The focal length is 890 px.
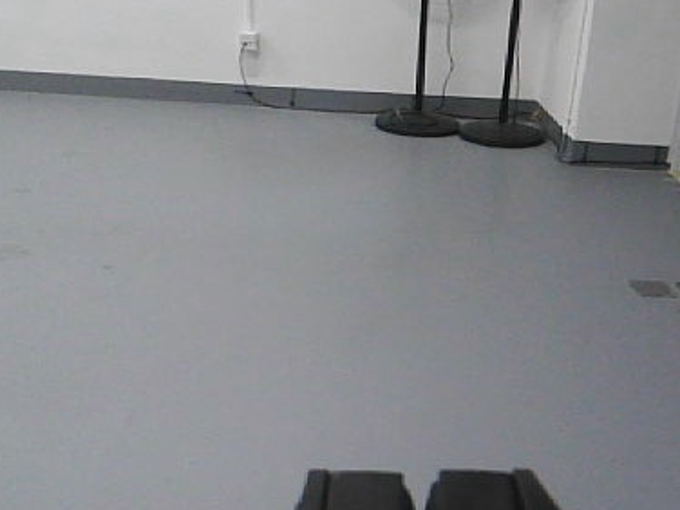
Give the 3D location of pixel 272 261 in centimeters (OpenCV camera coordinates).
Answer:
(-19.0, 1.8, 257.7)

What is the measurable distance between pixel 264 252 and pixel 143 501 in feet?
3.84

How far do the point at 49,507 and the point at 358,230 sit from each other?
149.3cm

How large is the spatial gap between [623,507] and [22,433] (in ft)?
3.67

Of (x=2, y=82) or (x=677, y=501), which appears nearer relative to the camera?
(x=677, y=501)

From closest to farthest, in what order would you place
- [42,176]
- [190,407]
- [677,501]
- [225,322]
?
[677,501]
[190,407]
[225,322]
[42,176]

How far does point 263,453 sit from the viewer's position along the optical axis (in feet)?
5.55

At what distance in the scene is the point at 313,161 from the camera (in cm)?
352.3

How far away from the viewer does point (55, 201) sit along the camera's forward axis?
9.800ft

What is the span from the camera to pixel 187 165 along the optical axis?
340.4 cm

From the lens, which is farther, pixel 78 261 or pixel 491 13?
pixel 491 13

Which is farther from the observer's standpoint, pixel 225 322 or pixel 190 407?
pixel 225 322

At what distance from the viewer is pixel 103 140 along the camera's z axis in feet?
12.14

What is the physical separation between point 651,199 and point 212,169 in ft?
5.33

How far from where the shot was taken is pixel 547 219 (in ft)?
9.82

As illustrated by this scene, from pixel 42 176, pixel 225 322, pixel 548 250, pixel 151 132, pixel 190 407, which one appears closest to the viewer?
pixel 190 407

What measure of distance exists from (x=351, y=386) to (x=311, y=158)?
178.1 centimetres

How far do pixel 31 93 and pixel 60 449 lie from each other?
3040mm

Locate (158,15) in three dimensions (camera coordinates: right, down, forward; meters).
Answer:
(-0.820, -1.093, 4.276)

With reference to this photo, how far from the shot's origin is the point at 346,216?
2960mm

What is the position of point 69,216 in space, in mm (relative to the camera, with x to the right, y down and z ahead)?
(-823, -117, 2866)

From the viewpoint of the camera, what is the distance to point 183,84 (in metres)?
4.37

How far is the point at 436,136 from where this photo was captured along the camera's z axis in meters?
4.00
